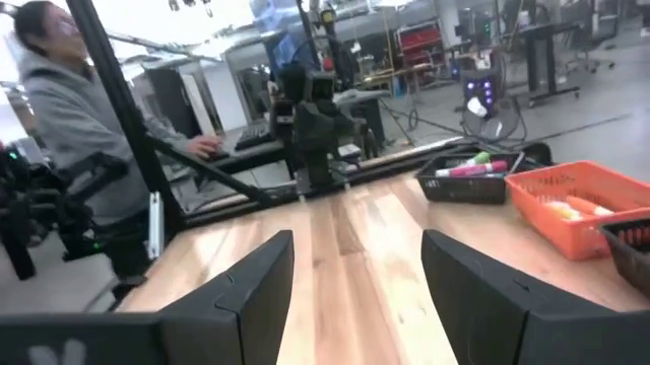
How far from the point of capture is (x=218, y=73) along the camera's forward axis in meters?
3.086

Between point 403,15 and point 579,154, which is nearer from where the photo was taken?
point 579,154

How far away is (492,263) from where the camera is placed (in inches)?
3.12

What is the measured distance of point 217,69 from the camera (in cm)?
307.7

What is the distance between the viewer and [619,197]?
0.399 m

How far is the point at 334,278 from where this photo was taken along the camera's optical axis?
0.448 meters

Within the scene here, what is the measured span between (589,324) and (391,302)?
1.150ft

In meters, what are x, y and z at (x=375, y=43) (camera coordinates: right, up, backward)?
(0.521, 1.510, -3.521)

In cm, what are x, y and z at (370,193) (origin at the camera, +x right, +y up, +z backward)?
(9.3, -1.9, -70.3)

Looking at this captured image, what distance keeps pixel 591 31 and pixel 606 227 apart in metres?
5.094

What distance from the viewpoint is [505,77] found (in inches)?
151.10

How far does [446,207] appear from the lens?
0.555 m

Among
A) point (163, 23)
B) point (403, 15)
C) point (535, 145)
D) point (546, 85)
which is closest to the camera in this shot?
point (535, 145)

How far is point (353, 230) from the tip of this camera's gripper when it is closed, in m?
0.459

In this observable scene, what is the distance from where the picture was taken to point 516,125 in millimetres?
3294

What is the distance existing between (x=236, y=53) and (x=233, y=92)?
0.362m

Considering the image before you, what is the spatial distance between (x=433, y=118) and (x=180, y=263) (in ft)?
11.059

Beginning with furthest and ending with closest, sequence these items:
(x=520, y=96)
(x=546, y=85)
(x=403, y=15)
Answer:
(x=546, y=85)
(x=520, y=96)
(x=403, y=15)

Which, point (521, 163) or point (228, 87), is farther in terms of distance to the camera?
point (228, 87)

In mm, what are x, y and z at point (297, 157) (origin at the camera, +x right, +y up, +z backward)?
(-66, 60, -746)

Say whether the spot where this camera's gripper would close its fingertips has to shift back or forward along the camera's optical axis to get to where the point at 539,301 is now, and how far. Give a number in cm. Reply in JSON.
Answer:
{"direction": "back", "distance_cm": 4.9}

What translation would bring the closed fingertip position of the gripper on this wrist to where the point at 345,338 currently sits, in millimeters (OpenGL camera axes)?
(10, -143, -234)

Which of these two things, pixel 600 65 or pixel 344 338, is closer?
pixel 344 338

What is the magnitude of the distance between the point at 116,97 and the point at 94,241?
34.7 cm

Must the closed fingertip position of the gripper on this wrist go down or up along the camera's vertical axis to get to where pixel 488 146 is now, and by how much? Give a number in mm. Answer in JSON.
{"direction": "up", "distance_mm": 103}

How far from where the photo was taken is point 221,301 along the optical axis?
62 mm

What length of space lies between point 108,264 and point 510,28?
4.462 meters
